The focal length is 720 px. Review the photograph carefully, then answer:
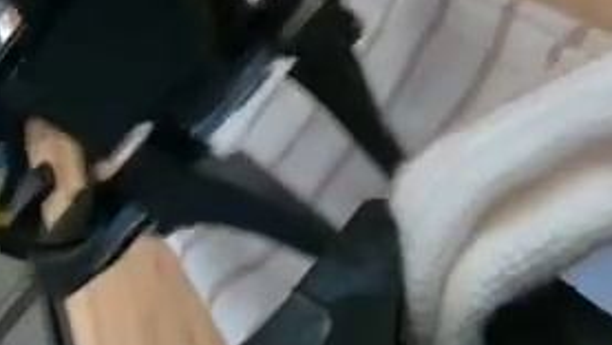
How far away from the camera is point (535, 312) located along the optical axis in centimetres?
6.8

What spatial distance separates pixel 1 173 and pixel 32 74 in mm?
382

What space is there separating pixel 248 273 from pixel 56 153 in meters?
0.227

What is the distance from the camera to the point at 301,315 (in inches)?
2.68

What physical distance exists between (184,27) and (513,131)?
114 mm

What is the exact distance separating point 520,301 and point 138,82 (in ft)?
0.448

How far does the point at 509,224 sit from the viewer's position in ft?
0.279

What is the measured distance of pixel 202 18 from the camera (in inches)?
7.26

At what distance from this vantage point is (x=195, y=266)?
1.107ft

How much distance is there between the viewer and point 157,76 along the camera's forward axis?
0.187 m

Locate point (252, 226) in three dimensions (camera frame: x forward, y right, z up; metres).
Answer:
(0.242, -0.017, -0.017)

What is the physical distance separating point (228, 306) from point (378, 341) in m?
0.255

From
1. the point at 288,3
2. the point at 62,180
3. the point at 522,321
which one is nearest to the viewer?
the point at 522,321

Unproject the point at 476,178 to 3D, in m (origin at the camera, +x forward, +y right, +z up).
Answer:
(0.089, 0.021, -0.001)

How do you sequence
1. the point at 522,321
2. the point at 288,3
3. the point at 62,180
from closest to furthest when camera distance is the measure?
the point at 522,321
the point at 288,3
the point at 62,180

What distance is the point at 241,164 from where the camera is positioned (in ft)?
0.822

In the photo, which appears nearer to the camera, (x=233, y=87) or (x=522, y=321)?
(x=522, y=321)

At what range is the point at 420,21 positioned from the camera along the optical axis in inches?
12.06

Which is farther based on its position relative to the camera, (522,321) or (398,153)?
(398,153)

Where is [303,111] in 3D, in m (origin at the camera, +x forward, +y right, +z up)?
(0.335, -0.001, 0.029)

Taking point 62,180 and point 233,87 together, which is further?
point 62,180

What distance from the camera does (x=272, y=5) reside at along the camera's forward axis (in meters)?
0.228

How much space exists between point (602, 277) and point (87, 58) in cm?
15.8
